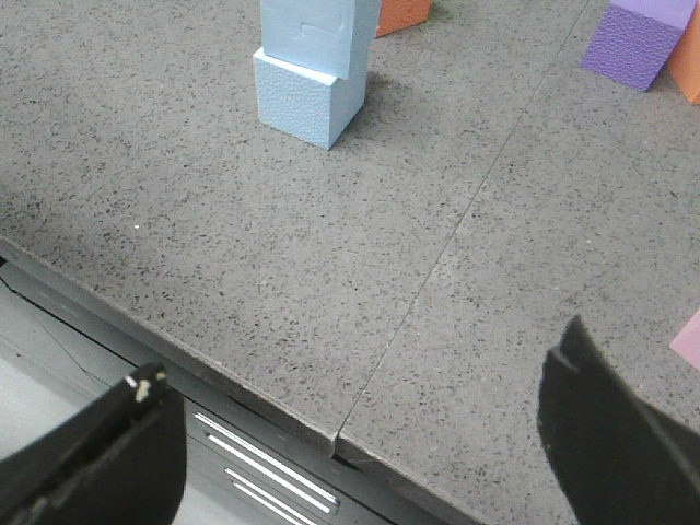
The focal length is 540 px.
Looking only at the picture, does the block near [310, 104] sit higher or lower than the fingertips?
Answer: The block near [310, 104] is higher in the picture.
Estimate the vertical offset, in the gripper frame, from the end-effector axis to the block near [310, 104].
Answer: You'd move 34 millimetres up.
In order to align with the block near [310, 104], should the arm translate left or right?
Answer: left
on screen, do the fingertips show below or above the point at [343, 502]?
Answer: The fingertips appear above the point at [343, 502] in the picture.
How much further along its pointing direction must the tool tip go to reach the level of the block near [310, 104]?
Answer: 283 millimetres along the approach axis.
